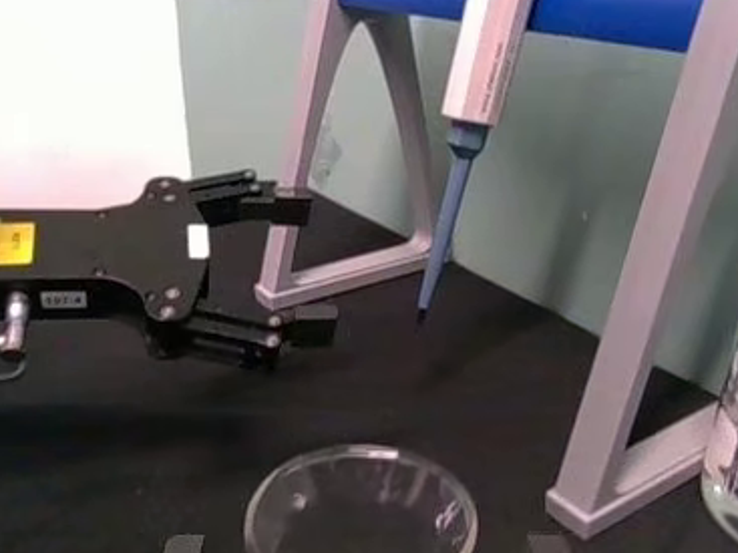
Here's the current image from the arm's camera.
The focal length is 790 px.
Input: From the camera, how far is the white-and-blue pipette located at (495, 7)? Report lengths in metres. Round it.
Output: It's 0.37 metres away.
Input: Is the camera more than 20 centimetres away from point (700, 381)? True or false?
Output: True.
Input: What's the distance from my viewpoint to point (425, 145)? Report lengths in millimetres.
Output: Around 596 millimetres.
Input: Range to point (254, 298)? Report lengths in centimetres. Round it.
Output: Depth: 58 centimetres.
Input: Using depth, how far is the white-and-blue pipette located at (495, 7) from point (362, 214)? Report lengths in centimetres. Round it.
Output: Best guess: 40 centimetres.
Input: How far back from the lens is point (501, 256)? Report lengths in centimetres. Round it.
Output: I'd say 60 centimetres.
